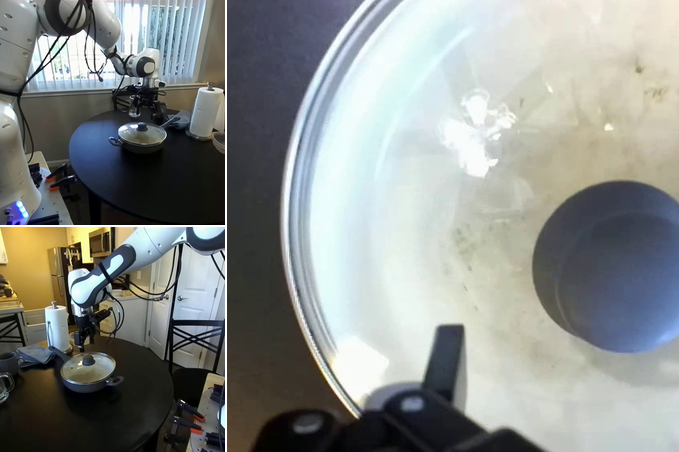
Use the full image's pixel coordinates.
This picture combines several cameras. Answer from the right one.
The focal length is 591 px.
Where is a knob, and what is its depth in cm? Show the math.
Position in the image: (627, 275)
Opposite edges: (618, 180), (618, 352)
Size in the image = 352 - 180 = 172 px
True size ~ 6.2 cm
Distance from the camera = focal length * true size / size in the image = 591 * 6.2 / 172 = 21.3 cm
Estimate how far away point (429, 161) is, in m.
0.302
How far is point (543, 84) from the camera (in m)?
0.292
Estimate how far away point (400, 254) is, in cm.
31.6
